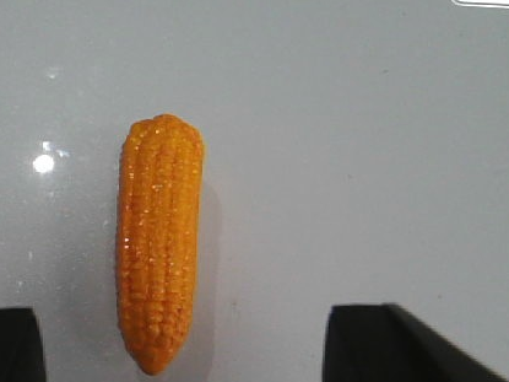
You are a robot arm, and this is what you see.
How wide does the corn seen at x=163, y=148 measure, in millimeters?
The corn seen at x=163, y=148 has a width of 40 mm.
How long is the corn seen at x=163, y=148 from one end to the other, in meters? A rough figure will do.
At its longest, the corn seen at x=163, y=148 measures roughly 0.13 m.
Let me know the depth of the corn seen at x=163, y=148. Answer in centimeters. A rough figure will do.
The z-distance from the camera to the corn seen at x=163, y=148 is 32 cm.
